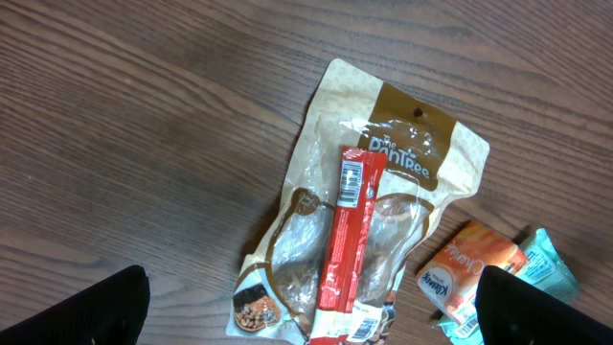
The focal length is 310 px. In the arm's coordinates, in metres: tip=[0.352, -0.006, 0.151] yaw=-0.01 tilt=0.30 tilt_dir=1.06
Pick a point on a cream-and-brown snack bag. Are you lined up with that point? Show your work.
Cream-and-brown snack bag: at (365, 115)
Going straight down, the gripper lands at: (277, 177)
Error right in the picture ≈ 0.065 m
Error up in the picture ≈ 0.049 m
Picture right, in the arm's axes = (cos(yaw), sin(yaw)) = (cos(-0.01), sin(-0.01)) = (1.000, -0.010)
Picture up, in the arm's axes = (-sin(yaw), cos(yaw)) = (0.010, 1.000)
Move = error right × picture right + error up × picture up = 0.065 × (1.000, -0.010) + 0.049 × (0.010, 1.000) = (0.065, 0.048) m
New position = tip + move = (0.352, -0.006) + (0.065, 0.048) = (0.417, 0.042) m
Length of the move = √(0.065² + 0.048²) = 0.081 m
Lined up (within 0.02 m)? 0.081 ≥ 0.02, so no
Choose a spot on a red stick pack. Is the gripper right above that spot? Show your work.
Red stick pack: at (341, 311)
Going straight down, the gripper lands at: (277, 177)
Error right in the picture ≈ 0.046 m
Error up in the picture ≈ -0.100 m
Picture right, in the arm's axes = (cos(yaw), sin(yaw)) = (cos(-0.01), sin(-0.01)) = (1.000, -0.010)
Picture up, in the arm's axes = (-sin(yaw), cos(yaw)) = (0.010, 1.000)
Move = error right × picture right + error up × picture up = 0.046 × (1.000, -0.010) + (-0.100) × (0.010, 1.000) = (0.045, -0.100) m
New position = tip + move = (0.352, -0.006) + (0.045, -0.100) = (0.397, -0.106) m
Length of the move = √(0.045² + (-0.100)²) = 0.110 m
Lined up (within 0.02 m)? 0.110 ≥ 0.02, so no
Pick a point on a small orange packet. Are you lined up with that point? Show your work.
Small orange packet: at (477, 248)
Going straight down, the gripper lands at: (277, 177)
Error right in the picture ≈ 0.159 m
Error up in the picture ≈ -0.056 m
Picture right, in the arm's axes = (cos(yaw), sin(yaw)) = (cos(-0.01), sin(-0.01)) = (1.000, -0.010)
Picture up, in the arm's axes = (-sin(yaw), cos(yaw)) = (0.010, 1.000)
Move = error right × picture right + error up × picture up = 0.159 × (1.000, -0.010) + (-0.056) × (0.010, 1.000) = (0.158, -0.058) m
New position = tip + move = (0.352, -0.006) + (0.158, -0.058) = (0.510, -0.064) m
Length of the move = √(0.158² + (-0.058)²) = 0.168 m
Lined up (within 0.02 m)? 0.168 ≥ 0.02, so no
